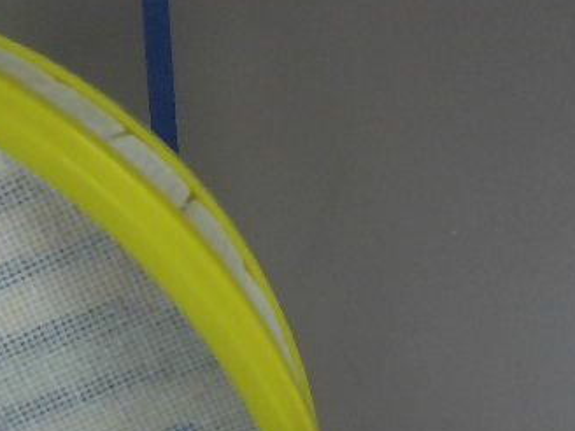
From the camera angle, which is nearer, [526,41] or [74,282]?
[74,282]

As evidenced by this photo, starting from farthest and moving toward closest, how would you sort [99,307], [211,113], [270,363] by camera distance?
1. [211,113]
2. [99,307]
3. [270,363]

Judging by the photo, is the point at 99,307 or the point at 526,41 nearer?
the point at 99,307

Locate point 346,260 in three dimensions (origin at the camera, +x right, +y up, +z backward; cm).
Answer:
(2.3, -1.8, -31.8)

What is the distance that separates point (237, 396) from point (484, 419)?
18.8cm

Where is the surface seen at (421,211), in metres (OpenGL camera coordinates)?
(0.052, 0.002, -0.319)

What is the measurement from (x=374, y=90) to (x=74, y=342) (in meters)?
0.184

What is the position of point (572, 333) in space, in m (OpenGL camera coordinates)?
(0.114, -0.047, -0.324)

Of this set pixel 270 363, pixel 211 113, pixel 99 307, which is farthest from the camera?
pixel 211 113

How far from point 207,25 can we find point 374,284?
0.388 ft

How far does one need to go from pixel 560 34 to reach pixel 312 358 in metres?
0.157

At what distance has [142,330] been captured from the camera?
0.552 feet

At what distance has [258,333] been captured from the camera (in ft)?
0.459

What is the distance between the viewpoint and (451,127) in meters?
0.318

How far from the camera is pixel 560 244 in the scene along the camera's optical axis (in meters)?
0.322

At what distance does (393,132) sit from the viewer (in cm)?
31.7

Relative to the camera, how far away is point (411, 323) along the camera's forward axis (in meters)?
0.320

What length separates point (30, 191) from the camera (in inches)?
6.82

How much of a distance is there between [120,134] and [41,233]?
40 millimetres

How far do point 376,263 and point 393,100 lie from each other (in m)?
0.063

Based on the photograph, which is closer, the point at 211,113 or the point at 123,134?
the point at 123,134

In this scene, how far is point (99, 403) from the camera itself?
0.545 ft

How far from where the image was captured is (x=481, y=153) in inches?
12.56
